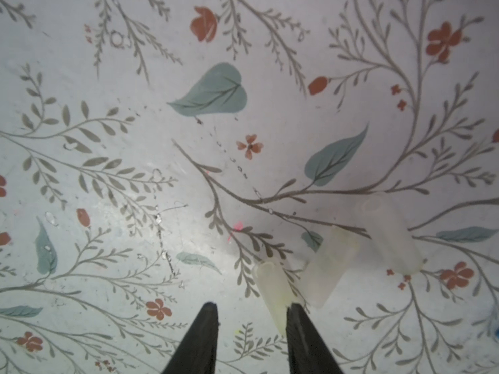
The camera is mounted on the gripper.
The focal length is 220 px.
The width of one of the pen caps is 19 mm.
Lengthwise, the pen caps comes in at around 45 mm.
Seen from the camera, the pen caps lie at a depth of 121 mm.
